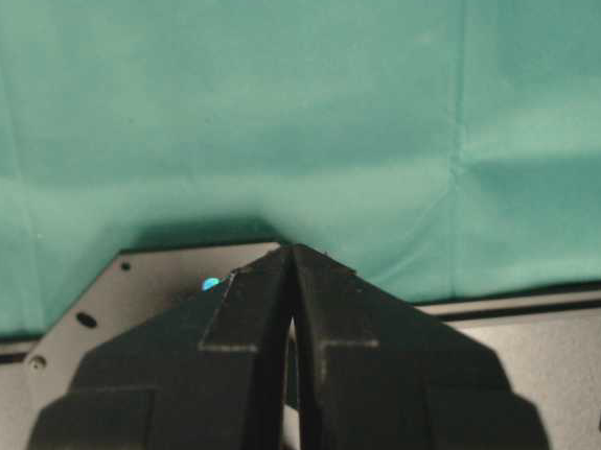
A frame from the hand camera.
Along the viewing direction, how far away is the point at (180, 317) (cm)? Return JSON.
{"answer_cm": 11}
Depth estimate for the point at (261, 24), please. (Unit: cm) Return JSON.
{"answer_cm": 34}
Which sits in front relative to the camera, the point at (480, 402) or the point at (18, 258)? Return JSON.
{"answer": "point at (480, 402)"}
